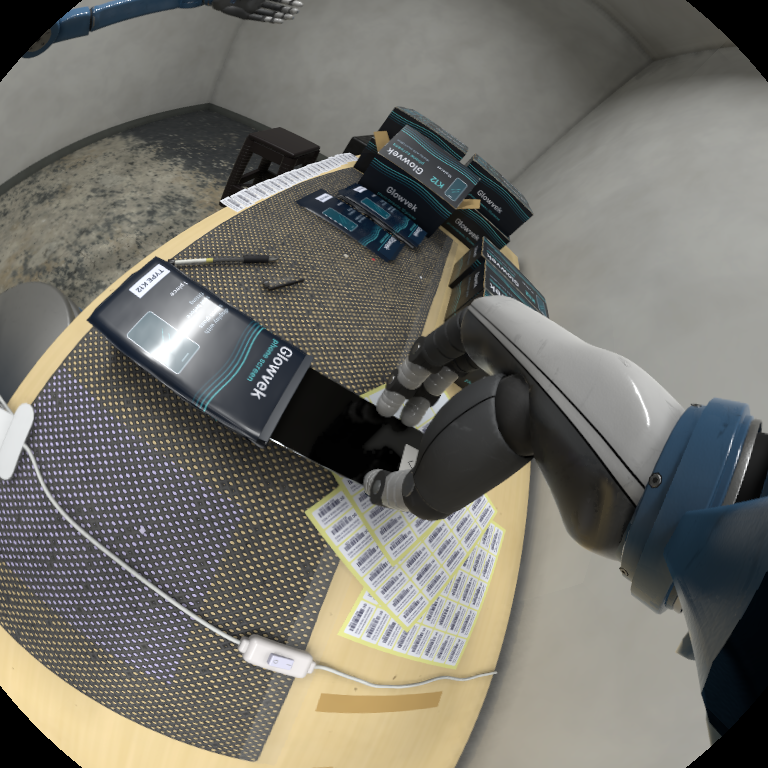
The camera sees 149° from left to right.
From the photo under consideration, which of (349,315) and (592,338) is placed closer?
(349,315)

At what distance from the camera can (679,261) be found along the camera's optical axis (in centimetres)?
31.5

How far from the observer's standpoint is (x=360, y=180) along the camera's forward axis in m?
0.515

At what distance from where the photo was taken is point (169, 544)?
16.0 centimetres

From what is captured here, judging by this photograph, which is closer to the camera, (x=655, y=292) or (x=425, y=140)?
(x=655, y=292)

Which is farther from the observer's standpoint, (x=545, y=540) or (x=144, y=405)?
(x=545, y=540)

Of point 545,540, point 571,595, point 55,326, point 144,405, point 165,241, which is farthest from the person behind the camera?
point 165,241

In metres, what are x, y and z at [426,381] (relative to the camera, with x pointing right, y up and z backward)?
(0.036, 0.002, -0.248)

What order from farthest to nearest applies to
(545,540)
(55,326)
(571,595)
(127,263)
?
(127,263) → (55,326) → (545,540) → (571,595)

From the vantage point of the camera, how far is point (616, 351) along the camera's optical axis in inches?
15.85

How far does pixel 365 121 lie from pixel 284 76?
90.1 cm

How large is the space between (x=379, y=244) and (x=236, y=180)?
1319 mm

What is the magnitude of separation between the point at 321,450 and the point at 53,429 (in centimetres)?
24.5

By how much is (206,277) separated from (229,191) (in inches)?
56.59

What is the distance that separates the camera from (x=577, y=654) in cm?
18.4

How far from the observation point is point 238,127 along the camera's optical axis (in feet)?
5.590

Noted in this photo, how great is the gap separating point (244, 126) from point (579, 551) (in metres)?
3.361

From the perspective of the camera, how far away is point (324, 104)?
1.584 m

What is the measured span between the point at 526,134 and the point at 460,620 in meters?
2.547

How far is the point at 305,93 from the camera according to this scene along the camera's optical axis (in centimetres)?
151.3

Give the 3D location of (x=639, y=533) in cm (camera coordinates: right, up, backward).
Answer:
(6.3, -3.7, -4.7)

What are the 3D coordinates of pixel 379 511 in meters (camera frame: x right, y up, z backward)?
(-0.004, -0.125, -0.270)

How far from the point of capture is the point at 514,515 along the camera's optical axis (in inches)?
14.57
